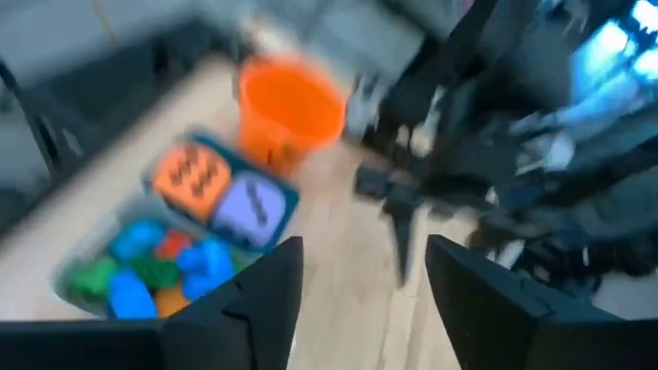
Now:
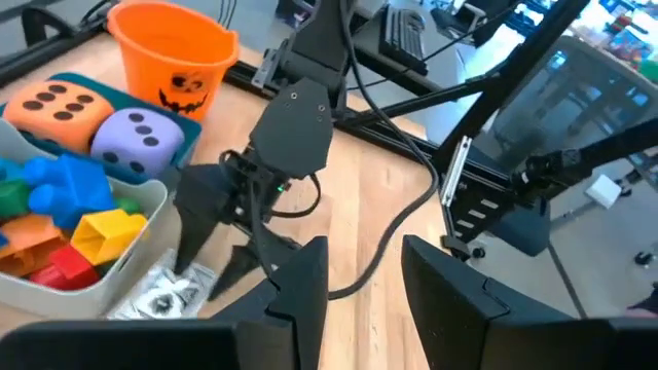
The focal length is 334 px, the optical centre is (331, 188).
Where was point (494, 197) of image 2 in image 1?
[547, 267]
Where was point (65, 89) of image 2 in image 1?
[197, 158]
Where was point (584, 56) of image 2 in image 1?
out of view
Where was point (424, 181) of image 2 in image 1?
hidden
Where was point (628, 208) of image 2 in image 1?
out of view
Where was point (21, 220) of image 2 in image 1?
[168, 298]
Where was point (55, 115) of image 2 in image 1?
[191, 191]
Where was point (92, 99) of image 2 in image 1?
[216, 170]
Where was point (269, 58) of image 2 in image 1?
[364, 91]
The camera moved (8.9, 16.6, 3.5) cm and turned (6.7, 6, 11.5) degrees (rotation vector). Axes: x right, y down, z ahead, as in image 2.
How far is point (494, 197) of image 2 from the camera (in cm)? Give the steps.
Match in image 1: (547, 267)
Lens distortion: small
With the camera's turn undone = (547, 267) rotated by (-6.7, -6, -11.5) degrees = (520, 263)
Shift in y = 263 - 197 = 66 px
Pixels from centre = 263 - 188 = 75 px
Depth = (focal length * move down - pixels from centre * move ahead) / shift = (334 * 16.6 - 75 * 3.5) / 66 = (5544.4 - 262.5) / 66 = 5281.9 / 66 = 80.0 cm
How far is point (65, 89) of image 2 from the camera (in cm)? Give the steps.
Match in image 1: (197, 158)
Lens distortion: small
With the camera's turn undone = (197, 158) rotated by (-6.7, -6, -11.5) degrees = (155, 229)
Shift in y = 229 - 89 = 140 px
Pixels from centre = 229 - 188 = 41 px
Depth = (focal length * move down - pixels from centre * move ahead) / shift = (334 * 16.6 - 41 * 3.5) / 140 = (5544.4 - 143.5) / 140 = 5400.9 / 140 = 38.6 cm
